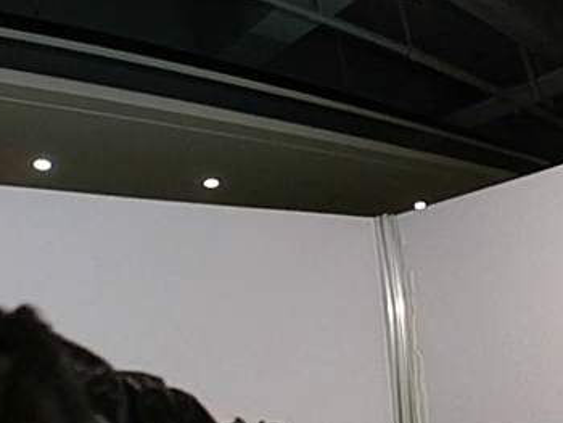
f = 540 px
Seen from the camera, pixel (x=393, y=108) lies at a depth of 347 cm.
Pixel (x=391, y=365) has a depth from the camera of 97 cm.
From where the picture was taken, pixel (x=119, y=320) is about 68 cm away.
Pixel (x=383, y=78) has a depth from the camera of 377 cm.
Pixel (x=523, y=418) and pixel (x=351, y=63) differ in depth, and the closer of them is pixel (x=523, y=418).
